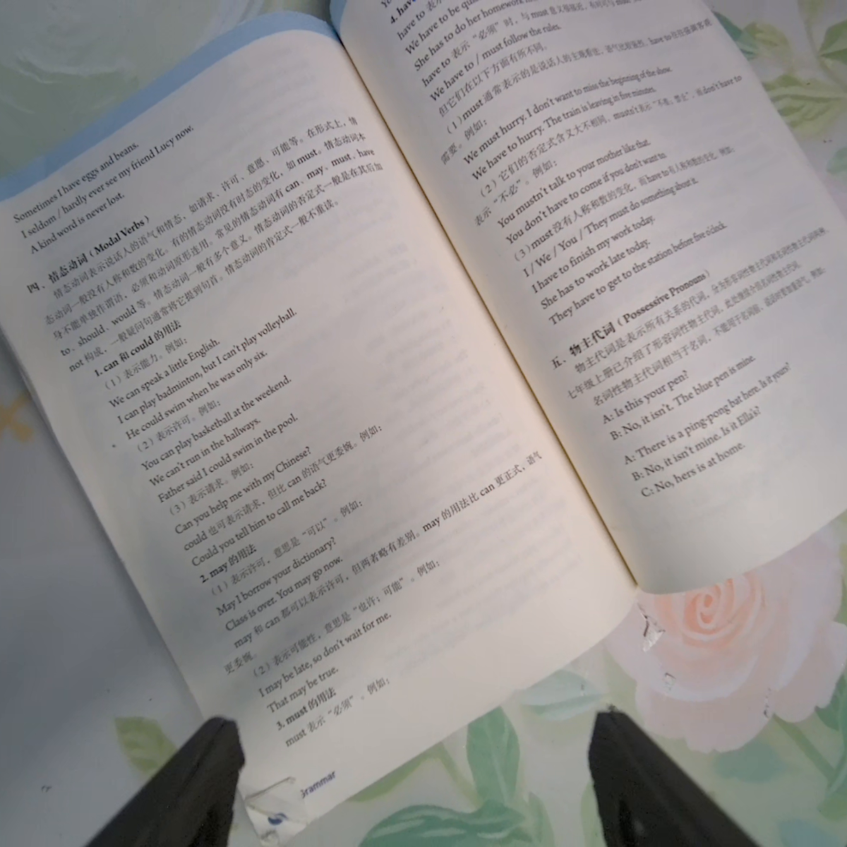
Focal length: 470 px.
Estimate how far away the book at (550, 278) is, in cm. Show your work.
Real size ≈ 32.7 cm
Endpoints: (97, 514), (800, 149)
Apparent size = √((800 - 97)² + (514 - 149)²) = 792 px
Depth = focal length · real size / apparent size = 470 · 32.7 / 792 = 19.4 cm
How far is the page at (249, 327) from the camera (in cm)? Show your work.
Real size ≈ 27.4 cm
Endpoints: (131, 99), (457, 728)
Apparent size = √((457 - 131)² + (728 - 99)²) = 708 px
Depth = focal length · real size / apparent size = 470 · 27.4 / 708 = 18.2 cm
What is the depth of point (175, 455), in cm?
18.8
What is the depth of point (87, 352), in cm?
18.9
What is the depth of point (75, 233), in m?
0.191
